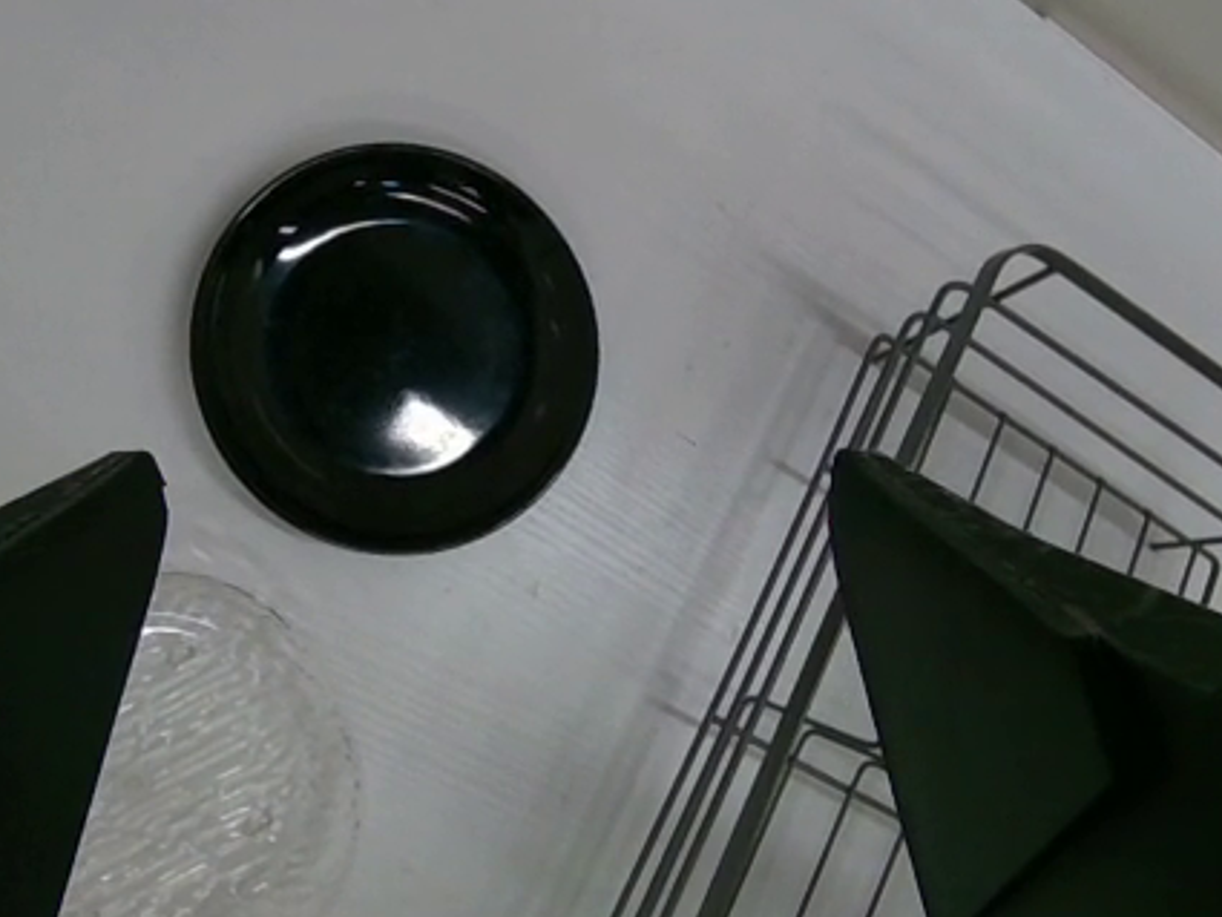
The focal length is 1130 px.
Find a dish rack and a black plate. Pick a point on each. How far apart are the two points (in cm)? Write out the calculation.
Dish rack: pixel (769, 904), depth ≈ 45.1 cm
Black plate: pixel (392, 323), depth ≈ 41.8 cm
Offset in the image plane ≈ 27.6 cm
Depth offset = 45.1 - 41.8 = 3.3 cm
Total distance = √(offset in the image plane² + depth offset²) = √(27.6² + 3.3²) = 27.8 cm
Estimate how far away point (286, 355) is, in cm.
40.3
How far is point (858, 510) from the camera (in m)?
0.138
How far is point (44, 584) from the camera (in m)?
0.116
